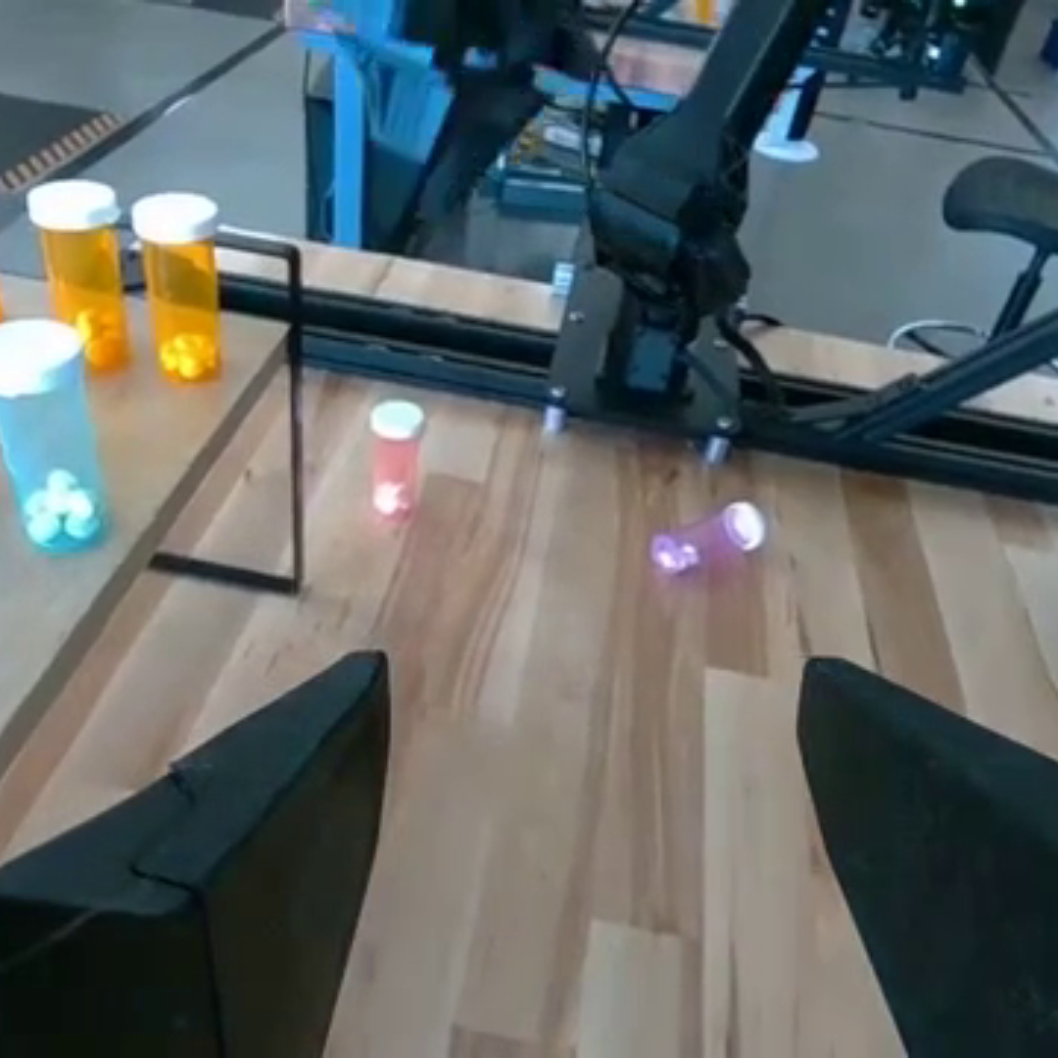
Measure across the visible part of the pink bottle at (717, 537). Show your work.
Physical size ~ 6.6 cm
Opposite edges: (657, 563), (762, 518)
Size in the image = sqrt((762 - 657)**2 + (563 - 518)**2) = 114 px
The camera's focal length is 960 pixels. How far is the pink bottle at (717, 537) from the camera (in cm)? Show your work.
Distance = focal length * physical size / size in the image = 960 * 6.6 / 114 = 55.6 cm
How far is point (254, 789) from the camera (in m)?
0.07
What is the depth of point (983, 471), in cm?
61.1
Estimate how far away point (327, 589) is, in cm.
48.2
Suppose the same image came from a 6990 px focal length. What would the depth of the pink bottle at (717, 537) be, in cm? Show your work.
Distance = focal length * physical size / size in the image = 6990 * 6.6 / 114 = 404.7 cm
